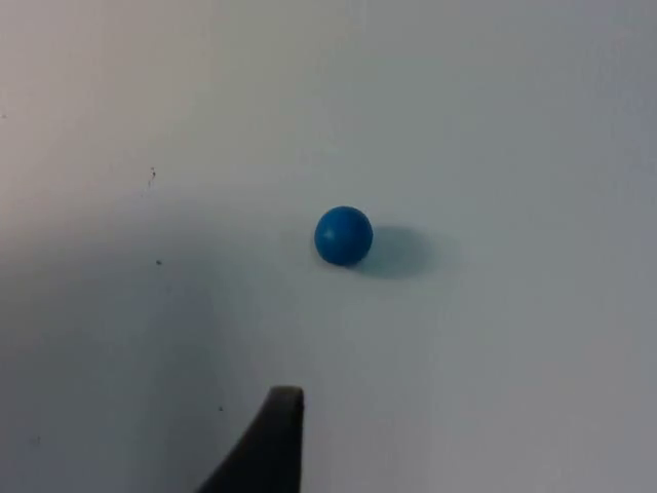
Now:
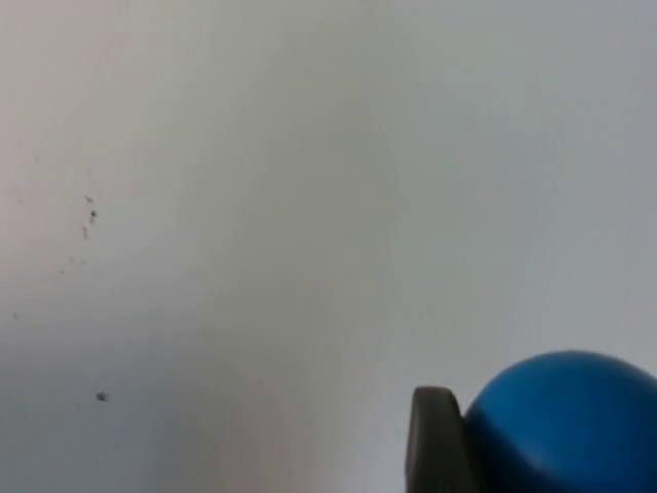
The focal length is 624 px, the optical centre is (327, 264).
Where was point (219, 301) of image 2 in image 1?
[226, 213]
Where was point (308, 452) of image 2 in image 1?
[285, 290]
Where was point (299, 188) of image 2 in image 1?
[268, 152]
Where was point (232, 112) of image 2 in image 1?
[229, 118]
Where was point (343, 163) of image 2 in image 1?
[291, 138]
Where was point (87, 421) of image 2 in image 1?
[151, 284]
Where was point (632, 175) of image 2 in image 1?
[447, 133]
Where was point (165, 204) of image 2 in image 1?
[194, 166]
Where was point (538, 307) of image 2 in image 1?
[408, 201]
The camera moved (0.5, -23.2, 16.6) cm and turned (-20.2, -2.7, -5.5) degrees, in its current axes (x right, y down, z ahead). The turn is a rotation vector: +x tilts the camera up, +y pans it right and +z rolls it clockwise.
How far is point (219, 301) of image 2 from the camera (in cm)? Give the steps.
Same point in image 1: (226, 213)
Lens distortion: small
With the camera's turn undone = (226, 213) rotated by (20.2, 2.7, 5.5) degrees = (265, -33)
Disparity in y = -33 - 301 = -334 px
Pixels from centre = -33 - 264 = -297 px
Depth = (focal length * move down - pixels from centre * move ahead) / disparity = (624 * (-23.2) - (-297) * 16.6) / (-334) = (-14476.8 - (-4930.2)) / (-334) = -9546.6 / (-334) = 28.6 cm
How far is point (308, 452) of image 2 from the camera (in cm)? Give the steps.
Same point in image 1: (285, 290)
Lens distortion: small
With the camera's turn undone = (285, 290) rotated by (20.2, 2.7, 5.5) degrees = (322, 61)
Disparity in y = 61 - 452 = -391 px
Pixels from centre = 61 - 264 = -203 px
Depth = (focal length * move down - pixels from centre * move ahead) / disparity = (624 * (-23.2) - (-203) * 16.6) / (-391) = (-14476.8 - (-3369.8)) / (-391) = -11107 / (-391) = 28.4 cm
